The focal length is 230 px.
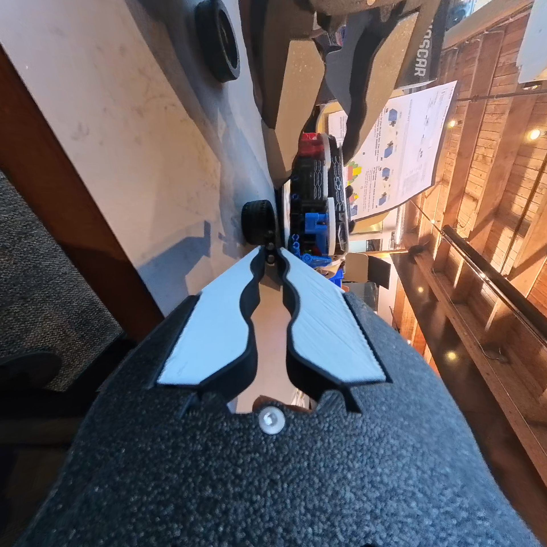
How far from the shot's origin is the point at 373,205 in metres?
0.682

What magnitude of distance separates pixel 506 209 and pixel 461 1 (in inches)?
145.57

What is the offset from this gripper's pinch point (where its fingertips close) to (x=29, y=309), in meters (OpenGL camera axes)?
(-0.625, -0.106, -0.434)

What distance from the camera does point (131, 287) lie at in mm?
103

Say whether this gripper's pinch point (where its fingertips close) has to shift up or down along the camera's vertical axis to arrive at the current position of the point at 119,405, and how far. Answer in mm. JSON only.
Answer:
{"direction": "down", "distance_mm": 47}

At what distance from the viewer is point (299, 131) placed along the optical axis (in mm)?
147

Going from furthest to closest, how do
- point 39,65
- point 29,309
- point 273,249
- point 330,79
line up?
point 29,309, point 330,79, point 273,249, point 39,65

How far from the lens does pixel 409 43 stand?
132 mm

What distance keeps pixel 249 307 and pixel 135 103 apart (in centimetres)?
10.3

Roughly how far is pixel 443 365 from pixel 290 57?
205.23 inches

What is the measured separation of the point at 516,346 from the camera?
143.98 inches

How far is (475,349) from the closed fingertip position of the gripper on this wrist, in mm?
5491

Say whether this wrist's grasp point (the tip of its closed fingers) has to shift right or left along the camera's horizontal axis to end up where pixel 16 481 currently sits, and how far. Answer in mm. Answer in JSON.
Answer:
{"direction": "left", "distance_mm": 90}

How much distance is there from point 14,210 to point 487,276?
196.63 inches

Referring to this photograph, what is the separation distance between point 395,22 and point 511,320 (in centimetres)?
523.7

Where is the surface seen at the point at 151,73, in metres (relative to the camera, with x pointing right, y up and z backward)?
(-0.059, 0.097, -0.111)

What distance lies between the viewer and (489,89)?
13.004 feet

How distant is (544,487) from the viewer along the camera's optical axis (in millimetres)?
2664

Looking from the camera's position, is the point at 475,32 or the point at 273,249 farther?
the point at 475,32

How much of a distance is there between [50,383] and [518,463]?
15.788ft

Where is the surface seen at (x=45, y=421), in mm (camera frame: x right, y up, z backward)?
(-97, -63, -98)

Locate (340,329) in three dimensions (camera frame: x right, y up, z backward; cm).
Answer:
(2.3, -2.0, -8.0)

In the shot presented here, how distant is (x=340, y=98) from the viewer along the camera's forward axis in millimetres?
181

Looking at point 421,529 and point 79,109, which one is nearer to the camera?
point 421,529

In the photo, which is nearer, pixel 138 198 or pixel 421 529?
pixel 421 529

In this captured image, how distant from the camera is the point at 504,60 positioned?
11.872ft

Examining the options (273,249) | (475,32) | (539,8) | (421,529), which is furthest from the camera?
(475,32)
